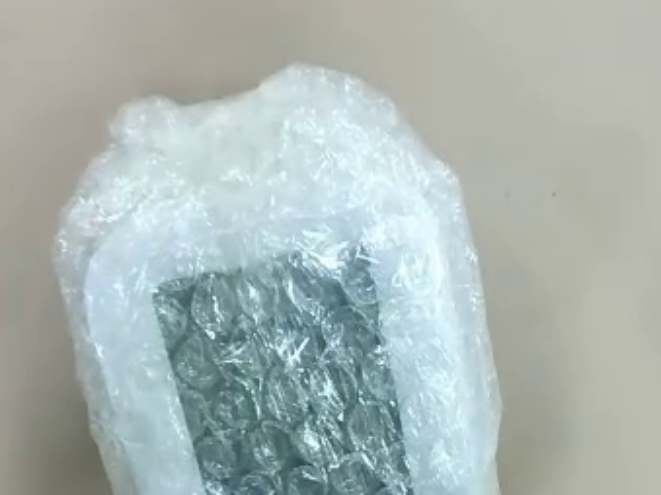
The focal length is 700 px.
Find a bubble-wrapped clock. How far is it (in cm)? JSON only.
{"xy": [268, 266], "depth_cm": 12.7}
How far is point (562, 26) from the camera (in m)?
0.163
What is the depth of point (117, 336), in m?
0.131
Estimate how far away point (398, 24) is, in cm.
16.5
